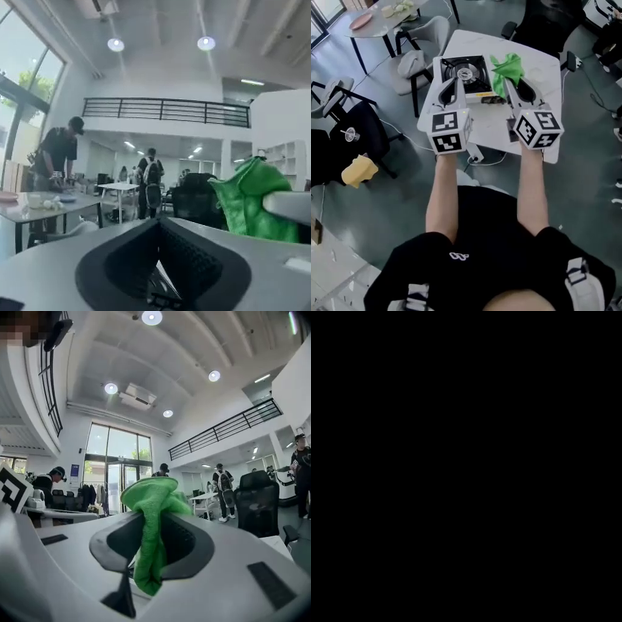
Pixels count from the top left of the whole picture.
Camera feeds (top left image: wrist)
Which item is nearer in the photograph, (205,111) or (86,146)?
(205,111)

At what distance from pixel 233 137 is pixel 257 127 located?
2.575 feet

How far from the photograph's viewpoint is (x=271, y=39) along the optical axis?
10.824 feet

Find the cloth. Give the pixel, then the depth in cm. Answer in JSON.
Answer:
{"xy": [254, 200], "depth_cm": 14.1}

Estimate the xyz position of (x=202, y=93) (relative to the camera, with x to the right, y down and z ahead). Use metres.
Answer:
(1.617, -2.132, 4.480)

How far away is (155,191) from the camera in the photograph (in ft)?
9.451

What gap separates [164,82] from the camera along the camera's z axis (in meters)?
4.707

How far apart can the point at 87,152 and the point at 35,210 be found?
17.033 feet

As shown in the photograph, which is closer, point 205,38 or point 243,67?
point 205,38

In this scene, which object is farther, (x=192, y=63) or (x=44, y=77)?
(x=192, y=63)

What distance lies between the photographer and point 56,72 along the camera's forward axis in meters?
3.767

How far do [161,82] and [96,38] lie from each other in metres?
2.997

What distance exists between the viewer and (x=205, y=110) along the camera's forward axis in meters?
4.401

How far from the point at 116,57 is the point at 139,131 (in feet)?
11.447

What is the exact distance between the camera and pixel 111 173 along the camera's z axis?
6.673 metres

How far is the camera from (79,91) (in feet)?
15.473

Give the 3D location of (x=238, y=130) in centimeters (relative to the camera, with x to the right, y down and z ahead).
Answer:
(265.2, -76.3, 411.7)

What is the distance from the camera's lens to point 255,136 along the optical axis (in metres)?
3.686
